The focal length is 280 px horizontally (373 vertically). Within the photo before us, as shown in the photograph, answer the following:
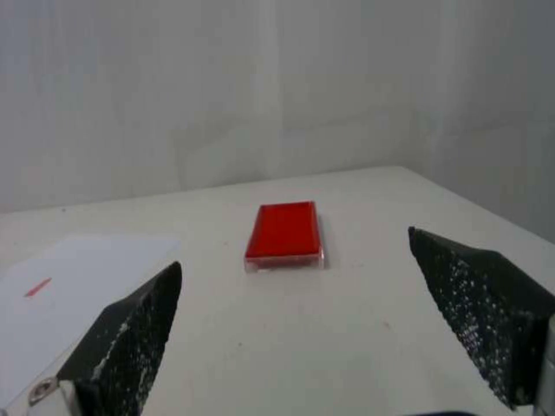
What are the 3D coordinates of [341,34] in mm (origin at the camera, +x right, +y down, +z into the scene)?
(123, -254, 539)

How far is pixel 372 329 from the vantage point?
24.3cm

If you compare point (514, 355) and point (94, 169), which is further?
point (94, 169)

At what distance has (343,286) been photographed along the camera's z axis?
0.972 feet

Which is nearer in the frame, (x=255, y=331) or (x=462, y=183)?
(x=255, y=331)

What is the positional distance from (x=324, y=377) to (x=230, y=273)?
0.160 m

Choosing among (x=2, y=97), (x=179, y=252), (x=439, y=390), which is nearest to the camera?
(x=439, y=390)

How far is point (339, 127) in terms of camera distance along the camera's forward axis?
0.600m

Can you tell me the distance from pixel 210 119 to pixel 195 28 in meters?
0.131

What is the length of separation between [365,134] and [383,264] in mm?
337

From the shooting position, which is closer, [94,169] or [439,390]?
[439,390]

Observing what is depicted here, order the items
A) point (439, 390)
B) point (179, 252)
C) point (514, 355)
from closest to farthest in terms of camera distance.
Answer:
point (514, 355)
point (439, 390)
point (179, 252)

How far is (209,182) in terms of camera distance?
618 millimetres

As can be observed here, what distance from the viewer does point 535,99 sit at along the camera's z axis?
517 mm

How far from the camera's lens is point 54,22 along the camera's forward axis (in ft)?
1.660

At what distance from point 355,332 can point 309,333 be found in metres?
0.040

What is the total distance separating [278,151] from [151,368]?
53.5cm

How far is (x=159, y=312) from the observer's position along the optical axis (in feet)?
0.329

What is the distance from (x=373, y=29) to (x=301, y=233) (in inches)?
14.53

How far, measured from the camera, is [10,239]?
1.526 feet

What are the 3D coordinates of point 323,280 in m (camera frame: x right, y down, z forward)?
(0.049, 0.058, 0.306)

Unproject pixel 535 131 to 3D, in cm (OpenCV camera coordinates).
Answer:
(48.9, -11.2, 52.7)

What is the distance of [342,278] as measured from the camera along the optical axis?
0.308m
